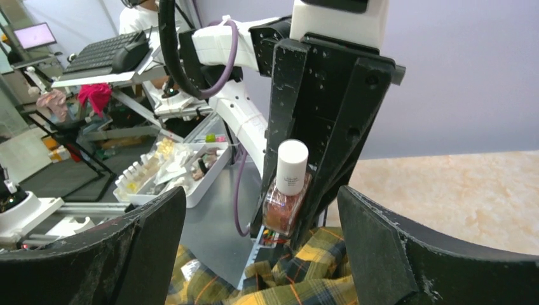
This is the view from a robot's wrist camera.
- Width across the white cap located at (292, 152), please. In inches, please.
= 0.6
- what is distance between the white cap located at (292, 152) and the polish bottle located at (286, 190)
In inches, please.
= 1.0
